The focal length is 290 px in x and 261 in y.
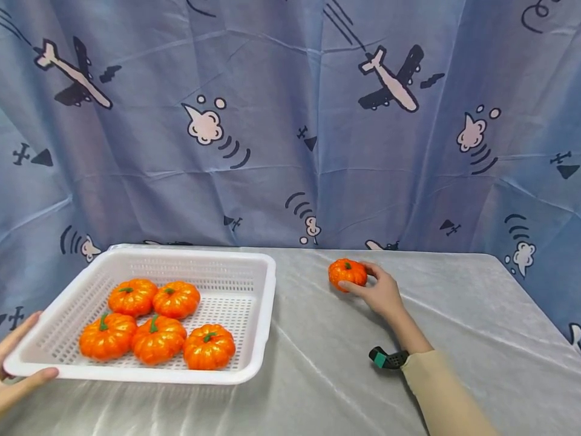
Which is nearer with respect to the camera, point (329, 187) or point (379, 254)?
point (329, 187)

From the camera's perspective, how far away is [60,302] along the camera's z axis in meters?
0.493

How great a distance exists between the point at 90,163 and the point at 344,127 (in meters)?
0.563

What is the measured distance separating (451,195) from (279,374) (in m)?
0.572

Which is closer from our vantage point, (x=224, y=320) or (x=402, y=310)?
(x=402, y=310)

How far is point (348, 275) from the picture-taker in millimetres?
591

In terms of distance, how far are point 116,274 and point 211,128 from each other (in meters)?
0.382

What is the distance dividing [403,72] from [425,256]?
0.474 m

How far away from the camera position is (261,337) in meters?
0.433

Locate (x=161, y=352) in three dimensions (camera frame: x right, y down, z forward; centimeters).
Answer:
(-20.8, 24.1, 47.8)

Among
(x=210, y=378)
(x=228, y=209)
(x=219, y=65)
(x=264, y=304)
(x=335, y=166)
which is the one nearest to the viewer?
(x=210, y=378)

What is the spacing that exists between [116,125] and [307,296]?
1.811ft

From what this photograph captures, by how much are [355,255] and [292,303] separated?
22.6 centimetres

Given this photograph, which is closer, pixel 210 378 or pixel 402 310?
pixel 210 378

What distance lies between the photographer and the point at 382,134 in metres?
0.607

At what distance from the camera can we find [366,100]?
0.574 metres

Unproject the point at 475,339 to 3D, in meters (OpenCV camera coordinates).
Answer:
(0.353, 0.258, 0.536)

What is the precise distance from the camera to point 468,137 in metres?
0.608

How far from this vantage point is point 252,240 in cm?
75.5

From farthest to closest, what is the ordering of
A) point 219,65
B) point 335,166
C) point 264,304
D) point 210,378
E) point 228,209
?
point 228,209, point 335,166, point 219,65, point 264,304, point 210,378

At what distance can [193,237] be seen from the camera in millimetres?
755

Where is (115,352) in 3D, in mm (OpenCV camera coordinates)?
(-285, 244, 486)

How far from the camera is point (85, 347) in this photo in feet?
1.574
